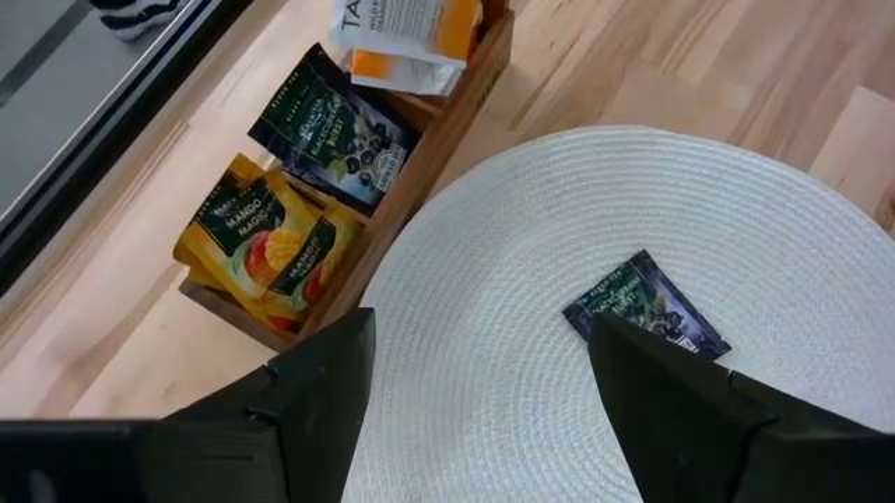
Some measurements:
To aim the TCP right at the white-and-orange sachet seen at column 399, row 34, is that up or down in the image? up
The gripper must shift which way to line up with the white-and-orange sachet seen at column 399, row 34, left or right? left
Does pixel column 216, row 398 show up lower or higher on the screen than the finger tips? lower
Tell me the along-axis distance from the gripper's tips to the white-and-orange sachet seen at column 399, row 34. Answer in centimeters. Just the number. 19.3
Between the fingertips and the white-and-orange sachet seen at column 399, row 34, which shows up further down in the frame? the fingertips
